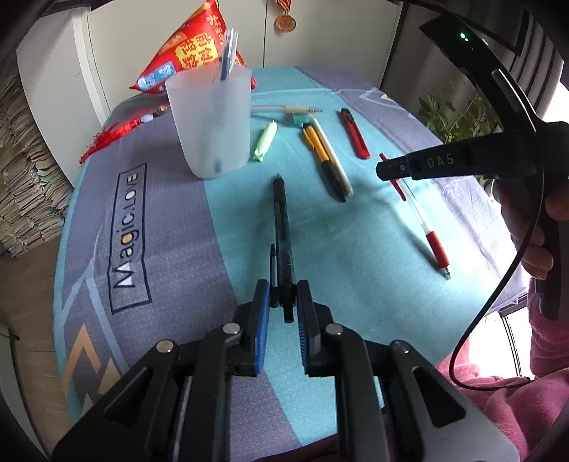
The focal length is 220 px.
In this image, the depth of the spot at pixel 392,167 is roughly 17 cm.
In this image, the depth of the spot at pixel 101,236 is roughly 15 cm.
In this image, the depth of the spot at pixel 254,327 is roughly 8 cm.
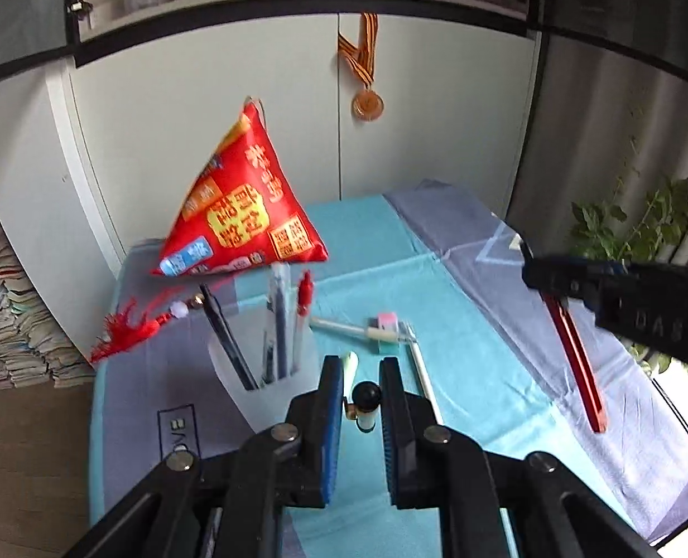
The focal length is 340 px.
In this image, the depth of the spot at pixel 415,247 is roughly 45 cm.
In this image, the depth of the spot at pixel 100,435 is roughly 24 cm.
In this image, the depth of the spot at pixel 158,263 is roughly 32 cm.
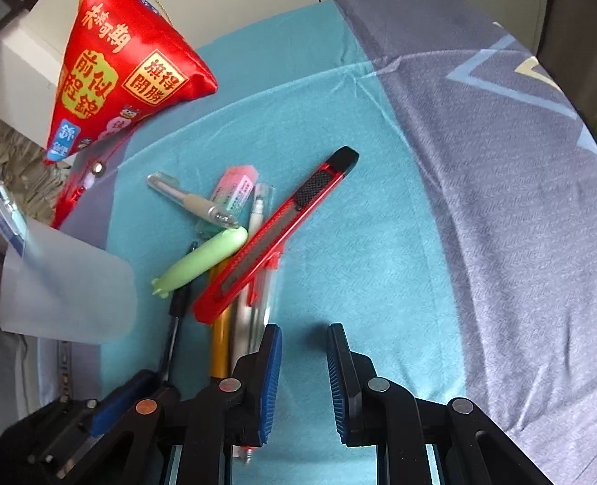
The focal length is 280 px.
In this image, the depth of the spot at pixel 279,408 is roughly 12 cm.
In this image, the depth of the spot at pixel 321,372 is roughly 12 cm.
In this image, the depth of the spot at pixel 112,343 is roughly 17 cm.
